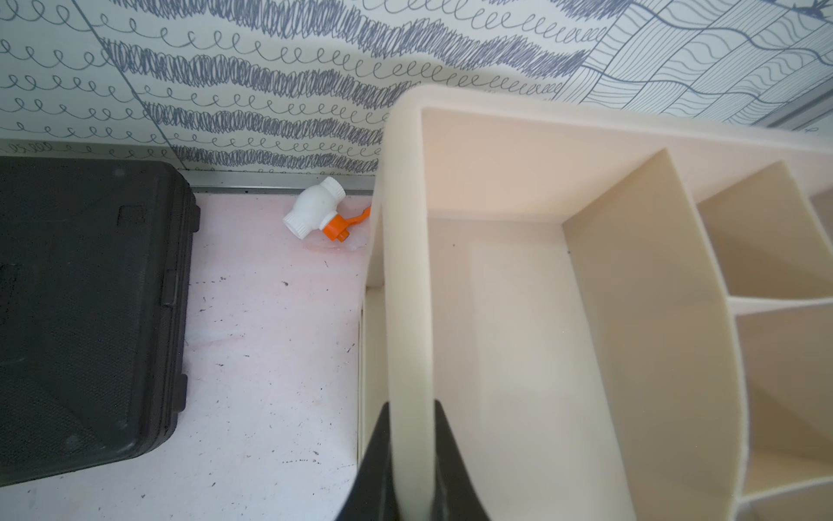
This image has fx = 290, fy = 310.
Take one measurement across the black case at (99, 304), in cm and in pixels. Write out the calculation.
True size ≈ 22.5 cm
Edge pixels: (99, 160), (99, 464)
Size in pixels = 464 - 160 = 304 px
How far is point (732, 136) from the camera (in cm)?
10.9
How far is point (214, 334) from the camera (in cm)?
29.0
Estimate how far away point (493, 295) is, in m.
0.155
